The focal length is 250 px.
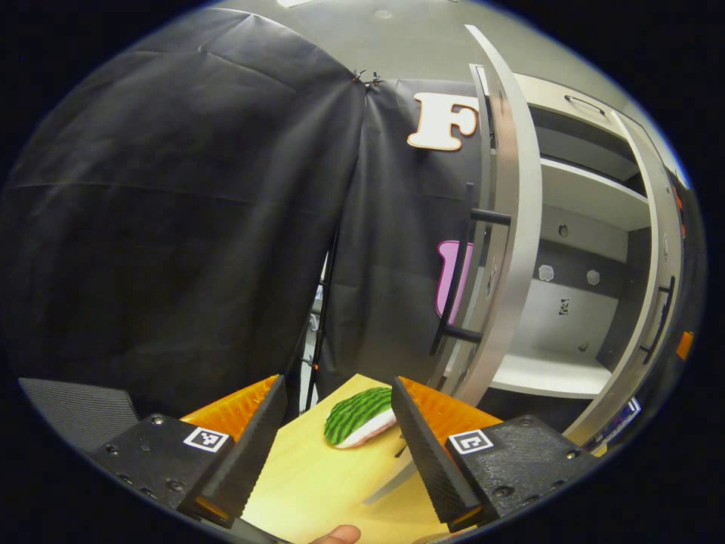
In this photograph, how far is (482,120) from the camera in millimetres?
314

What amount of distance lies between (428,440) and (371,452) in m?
0.600

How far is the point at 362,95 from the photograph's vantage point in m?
0.696

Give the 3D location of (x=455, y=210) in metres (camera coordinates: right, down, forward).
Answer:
(0.276, -0.206, 0.659)

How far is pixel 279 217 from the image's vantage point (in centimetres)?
52.1

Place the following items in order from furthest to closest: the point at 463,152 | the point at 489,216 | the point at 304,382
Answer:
the point at 304,382
the point at 463,152
the point at 489,216

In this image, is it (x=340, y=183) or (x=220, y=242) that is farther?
(x=340, y=183)

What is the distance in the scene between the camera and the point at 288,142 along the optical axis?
482 millimetres

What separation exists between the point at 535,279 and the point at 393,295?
0.445 m

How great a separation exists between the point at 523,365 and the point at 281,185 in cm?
70.1

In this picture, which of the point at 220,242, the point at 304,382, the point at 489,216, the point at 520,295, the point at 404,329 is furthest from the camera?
the point at 304,382

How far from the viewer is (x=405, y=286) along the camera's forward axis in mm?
753

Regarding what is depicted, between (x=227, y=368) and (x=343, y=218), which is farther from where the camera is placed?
(x=343, y=218)

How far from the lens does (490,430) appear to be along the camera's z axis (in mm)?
64

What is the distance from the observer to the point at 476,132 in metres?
0.579

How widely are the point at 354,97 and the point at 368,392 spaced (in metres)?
1.098

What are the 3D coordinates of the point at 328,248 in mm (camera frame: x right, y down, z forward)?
(-100, -81, 711)

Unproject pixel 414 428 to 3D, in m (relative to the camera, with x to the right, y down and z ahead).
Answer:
(0.026, 0.081, 0.087)

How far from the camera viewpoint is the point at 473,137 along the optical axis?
58.9 centimetres

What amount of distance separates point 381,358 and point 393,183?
684 mm

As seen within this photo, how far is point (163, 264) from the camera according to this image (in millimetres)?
324

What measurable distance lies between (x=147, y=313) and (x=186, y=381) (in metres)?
0.216
